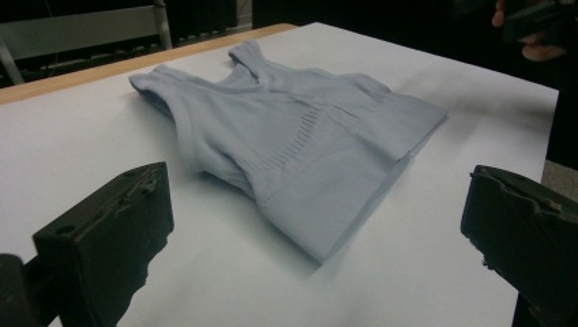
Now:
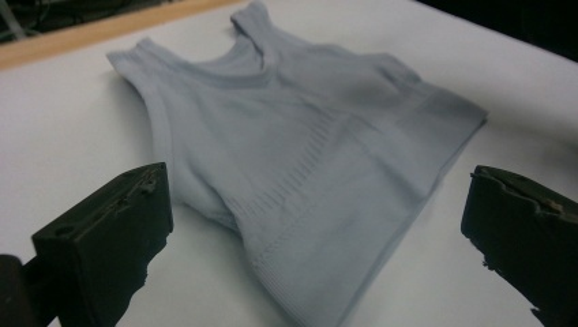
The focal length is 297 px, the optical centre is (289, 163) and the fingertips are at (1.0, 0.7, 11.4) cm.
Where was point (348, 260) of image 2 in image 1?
[339, 205]
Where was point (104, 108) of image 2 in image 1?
[127, 116]
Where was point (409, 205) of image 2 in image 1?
[386, 168]
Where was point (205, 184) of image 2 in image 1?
[219, 152]
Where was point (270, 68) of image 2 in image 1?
[264, 84]
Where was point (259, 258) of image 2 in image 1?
[267, 200]
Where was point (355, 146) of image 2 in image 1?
[338, 127]
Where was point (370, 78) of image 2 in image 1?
[347, 89]
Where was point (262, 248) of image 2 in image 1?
[269, 194]
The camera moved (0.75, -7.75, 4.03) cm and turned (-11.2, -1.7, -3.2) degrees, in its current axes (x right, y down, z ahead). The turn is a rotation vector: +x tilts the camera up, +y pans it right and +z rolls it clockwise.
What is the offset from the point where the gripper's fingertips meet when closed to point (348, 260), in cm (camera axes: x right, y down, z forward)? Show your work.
Same point in image 1: (339, 205)
Lens distortion: small
Without the rotation = (339, 205) rotated by (11.2, 1.7, 3.2) degrees = (347, 150)
Parallax in y = 150 - 260 = -110 px
Pixels from centre = 150 - 163 = -13 px
Depth = (focal length × move down - pixels from centre × move ahead) / parallax = (297 × (-7.75) - (-13) × 4.03) / (-110) = (-2301.75 - (-52.39)) / (-110) = -2249.36 / (-110) = 20.4 cm
Right of the camera = (x - centre x) × depth / focal length = (348 - 289) × 20.4 / 297 = 4.1 cm
Down from the camera = (y - centre y) × depth / focal length = (260 - 163) × 20.4 / 297 = 6.7 cm
Offset = (right, down, depth) - fingertips = (4.1, 6.7, 20.4) - (1.0, 0.7, 11.4) = (3.1, 6.0, 9.0) cm
If I closed now, would that point be between the fingertips? no
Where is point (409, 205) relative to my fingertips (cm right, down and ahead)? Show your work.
Same point in image 1: (386, 168)
Lens distortion: small
Without the rotation = (386, 168) rotated by (11.2, 1.7, 3.2) degrees = (399, 115)
Parallax in y = 115 - 205 = -90 px
Pixels from centre = 115 - 163 = -48 px
Depth = (focal length × move down - pixels from centre × move ahead) / parallax = (297 × (-7.75) - (-48) × 4.03) / (-90) = (-2301.75 - (-193.44)) / (-90) = -2108.31 / (-90) = 23.4 cm
Right of the camera = (x - centre x) × depth / focal length = (409 - 289) × 23.4 / 297 = 9.5 cm
Down from the camera = (y - centre y) × depth / focal length = (205 - 163) × 23.4 / 297 = 3.3 cm
Offset = (right, down, depth) - fingertips = (9.5, 3.3, 23.4) - (1.0, 0.7, 11.4) = (8.5, 2.6, 12.0) cm
If I closed now, would that point be between the fingertips? no
